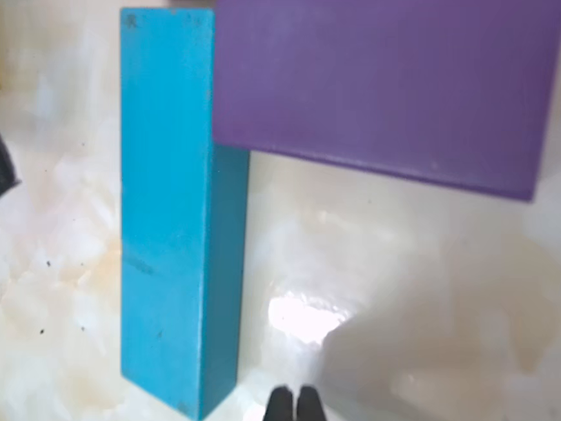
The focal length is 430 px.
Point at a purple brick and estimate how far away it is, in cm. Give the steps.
Pixel: (390, 78)
Edge pixels: (215, 34), (551, 91)
Apparent size = √((551 − 215)² + (91 − 34)²) = 341 px
Real size ≈ 5.8 cm
Distance = focal length × real size ÷ apparent size = 430 × 5.8 ÷ 341 = 7.3 cm
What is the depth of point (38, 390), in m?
0.170
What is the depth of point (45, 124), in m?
0.145
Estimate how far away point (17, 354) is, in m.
0.175
